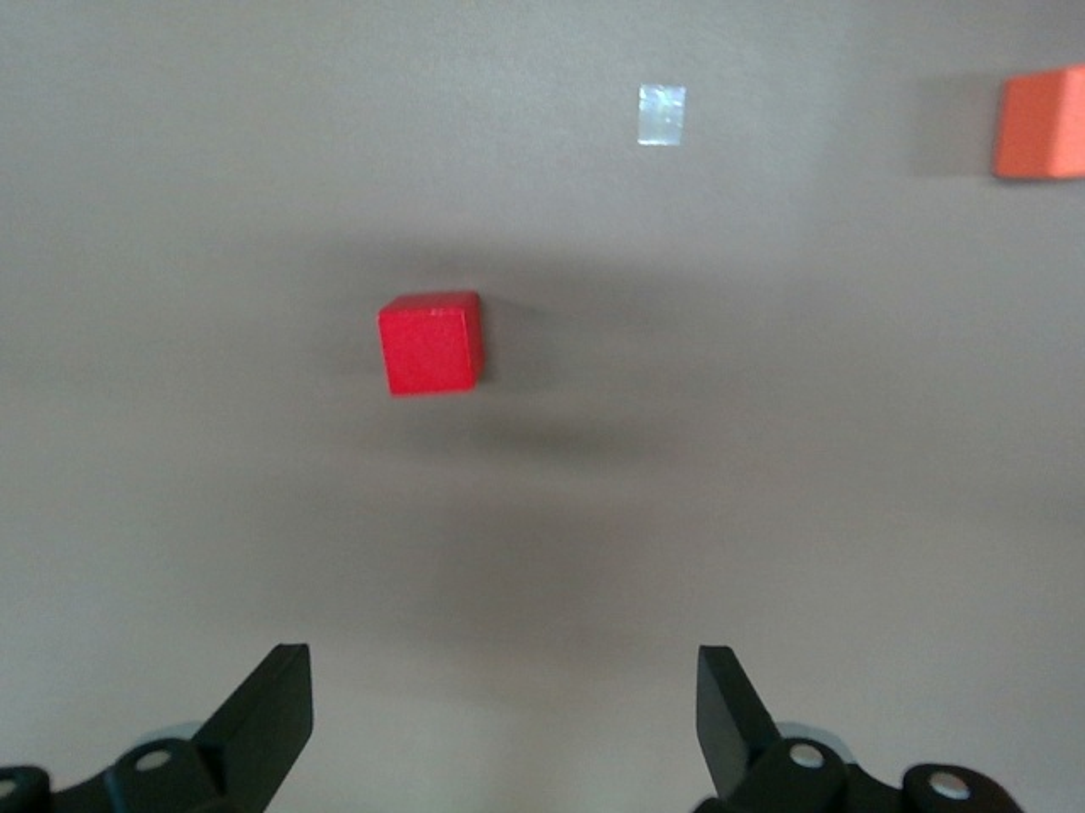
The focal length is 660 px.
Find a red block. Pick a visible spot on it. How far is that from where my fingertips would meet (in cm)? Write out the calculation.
Where the fingertips would meet: pixel (506, 661), depth ≈ 16.4 cm
Red block: pixel (431, 331), depth ≈ 36.0 cm
Forward = object depth - fingertip depth = 36.0 - 16.4 = 19.6 cm
Right of the fingertips ≈ -5.3 cm
Down from the fingertips ≈ -10.8 cm
Total distance = sqrt(forward^2 + right^2 + down^2) = sqrt(19.6^2 + (-5.3)^2 + (-10.8)^2) = 23.0 cm
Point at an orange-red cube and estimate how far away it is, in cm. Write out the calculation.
Pixel: (1041, 127)
Edges: (1039, 73), (1039, 178)
Size in the image = 178 - 73 = 105 px
Real size ≈ 5.0 cm
Depth = focal length * real size / size in the image = 660 * 5.0 / 105 = 31.4 cm
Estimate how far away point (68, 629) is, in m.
0.507
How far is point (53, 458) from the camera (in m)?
0.453
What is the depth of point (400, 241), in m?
0.393
